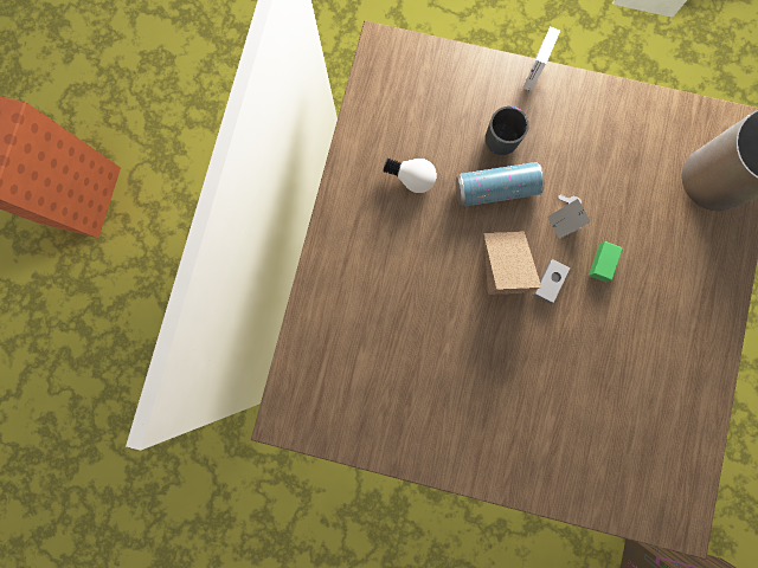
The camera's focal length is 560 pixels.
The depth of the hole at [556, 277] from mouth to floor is 13mm.
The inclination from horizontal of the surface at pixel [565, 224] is 53°.
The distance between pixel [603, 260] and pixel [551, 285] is 90mm.
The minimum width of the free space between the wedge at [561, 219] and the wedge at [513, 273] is 46mm.
